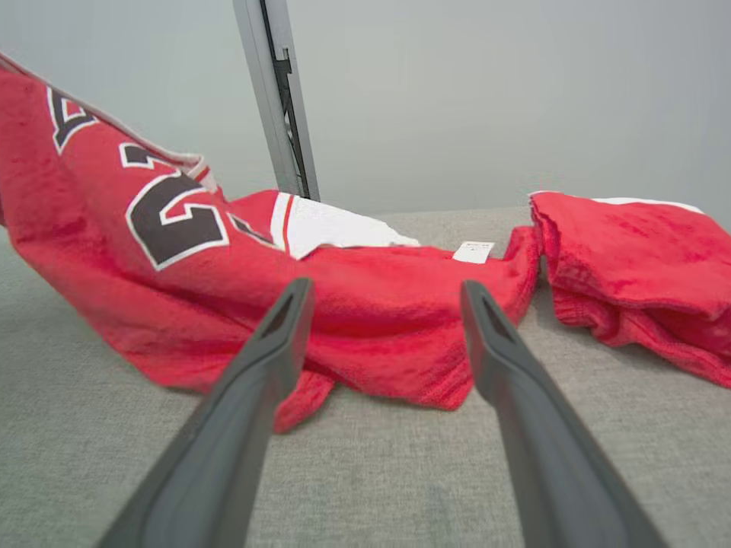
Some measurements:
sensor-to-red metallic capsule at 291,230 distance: Not in this picture
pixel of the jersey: 333,304
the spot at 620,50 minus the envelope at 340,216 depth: Envelope not found
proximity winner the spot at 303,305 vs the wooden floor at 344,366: Not in frame
